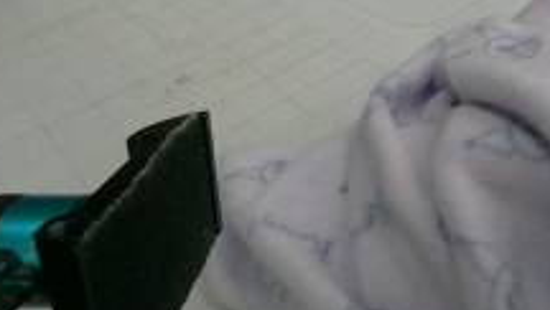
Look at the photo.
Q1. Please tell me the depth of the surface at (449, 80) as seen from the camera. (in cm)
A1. Estimated at 16.9 cm.

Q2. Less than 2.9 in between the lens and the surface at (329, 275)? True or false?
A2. false

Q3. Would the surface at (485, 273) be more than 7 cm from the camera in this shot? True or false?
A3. true

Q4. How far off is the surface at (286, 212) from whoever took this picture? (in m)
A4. It's 0.177 m away.

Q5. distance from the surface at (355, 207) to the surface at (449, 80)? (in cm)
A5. Close to 5.0 cm.

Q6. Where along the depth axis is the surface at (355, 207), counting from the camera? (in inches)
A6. The depth is 6.6 in.

